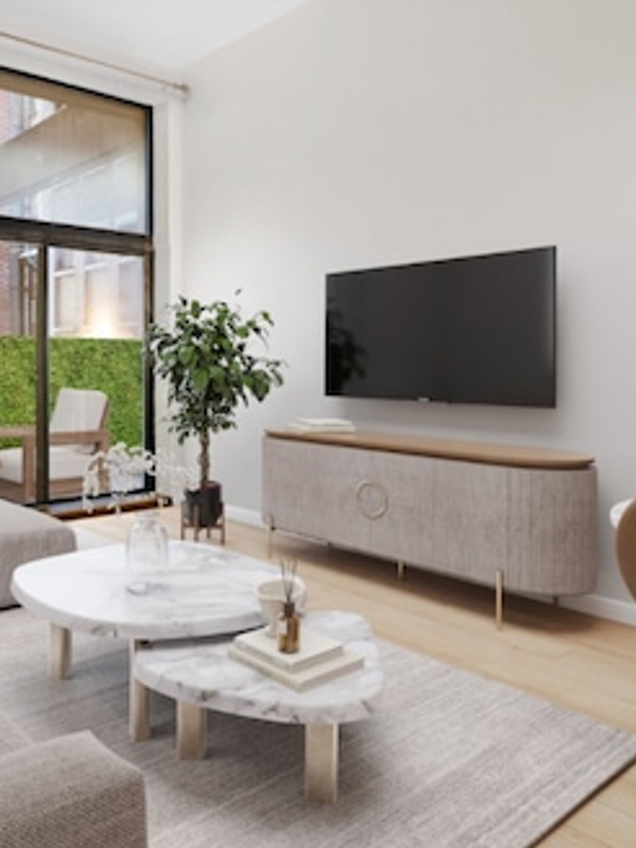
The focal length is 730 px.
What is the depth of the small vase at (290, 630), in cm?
180.5
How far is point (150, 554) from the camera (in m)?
2.301
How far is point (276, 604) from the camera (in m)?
1.871
